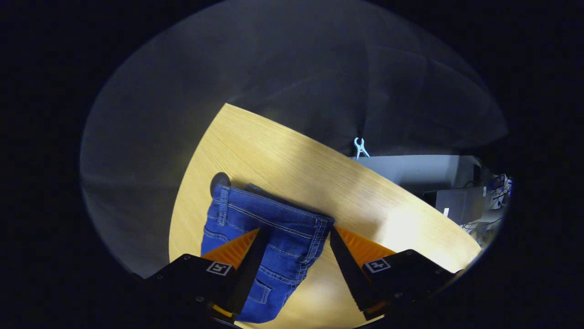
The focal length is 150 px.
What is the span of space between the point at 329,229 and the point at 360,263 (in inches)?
2.82

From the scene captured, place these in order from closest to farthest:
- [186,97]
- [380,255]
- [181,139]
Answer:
[380,255] → [186,97] → [181,139]

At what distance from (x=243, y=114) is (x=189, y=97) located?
4.66 inches

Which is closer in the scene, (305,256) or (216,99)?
(305,256)

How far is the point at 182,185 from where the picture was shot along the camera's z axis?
0.949ft

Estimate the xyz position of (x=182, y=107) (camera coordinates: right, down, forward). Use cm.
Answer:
(-19.6, -12.2, 18.2)

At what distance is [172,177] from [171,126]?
5.28 inches

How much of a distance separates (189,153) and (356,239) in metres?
0.343

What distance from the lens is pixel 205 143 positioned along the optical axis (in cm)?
27.2

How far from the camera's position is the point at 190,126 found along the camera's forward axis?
22.5 centimetres

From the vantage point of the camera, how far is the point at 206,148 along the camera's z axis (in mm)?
270

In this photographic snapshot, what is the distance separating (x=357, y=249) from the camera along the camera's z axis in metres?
0.088

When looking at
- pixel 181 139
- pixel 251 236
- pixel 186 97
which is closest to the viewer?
pixel 251 236

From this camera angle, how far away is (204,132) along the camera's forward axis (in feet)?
0.886

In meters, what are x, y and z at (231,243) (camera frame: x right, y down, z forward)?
(-0.053, 0.074, 0.103)

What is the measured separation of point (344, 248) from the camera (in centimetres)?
10.0

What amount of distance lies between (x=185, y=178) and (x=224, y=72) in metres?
0.283

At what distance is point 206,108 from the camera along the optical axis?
0.767 feet

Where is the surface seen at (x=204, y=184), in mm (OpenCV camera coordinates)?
(-180, 37, 256)

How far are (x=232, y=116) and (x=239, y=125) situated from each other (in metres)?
0.045

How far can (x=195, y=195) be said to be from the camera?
0.864 ft

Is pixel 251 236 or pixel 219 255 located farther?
pixel 251 236

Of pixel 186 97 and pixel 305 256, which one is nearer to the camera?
pixel 305 256
